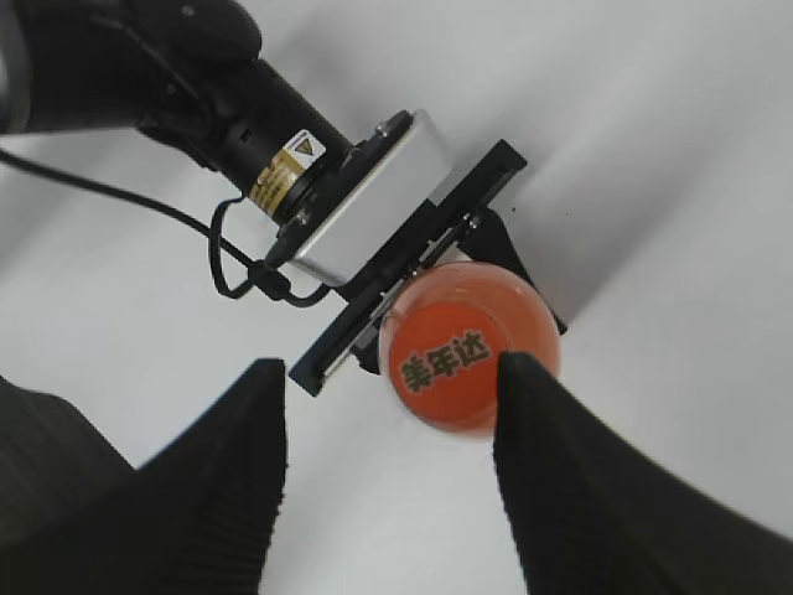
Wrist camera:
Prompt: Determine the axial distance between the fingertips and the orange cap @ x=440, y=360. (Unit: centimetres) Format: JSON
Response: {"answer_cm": 4.7}

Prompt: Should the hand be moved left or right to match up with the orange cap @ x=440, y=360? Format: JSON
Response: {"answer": "right"}

